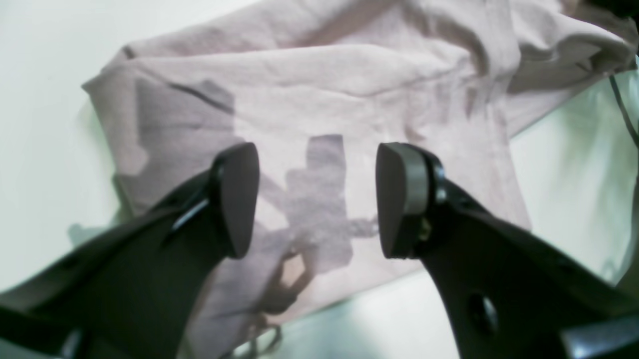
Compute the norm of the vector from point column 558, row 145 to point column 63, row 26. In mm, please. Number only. 347
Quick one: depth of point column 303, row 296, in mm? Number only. 169
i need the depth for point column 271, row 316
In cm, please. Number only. 16.5
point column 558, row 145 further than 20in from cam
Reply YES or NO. NO
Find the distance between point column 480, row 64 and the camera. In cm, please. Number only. 18.7
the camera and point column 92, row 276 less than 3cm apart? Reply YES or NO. NO
